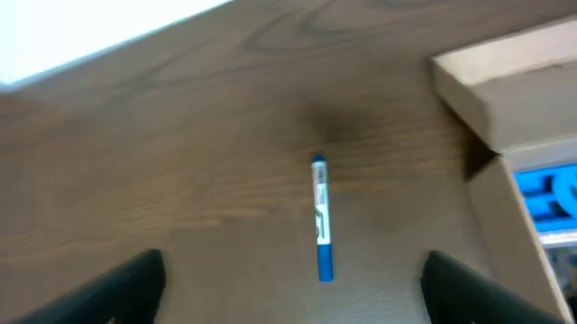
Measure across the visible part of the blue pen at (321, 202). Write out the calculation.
Actual size: about 14.0 cm
Opposite edges: (319, 155), (325, 281)
Apparent size = sqrt((325 - 319)^2 + (281 - 155)^2) = 126 px
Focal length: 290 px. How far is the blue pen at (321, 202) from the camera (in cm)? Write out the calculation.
Distance from the camera = focal length * actual size / apparent size = 290 * 14.0 / 126 = 32.2 cm
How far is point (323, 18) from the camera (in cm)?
41.3
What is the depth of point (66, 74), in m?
0.545
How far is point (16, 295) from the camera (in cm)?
43.3
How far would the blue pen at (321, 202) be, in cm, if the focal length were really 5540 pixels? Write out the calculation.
Distance from the camera = focal length * actual size / apparent size = 5540 * 14.0 / 126 = 615.6 cm
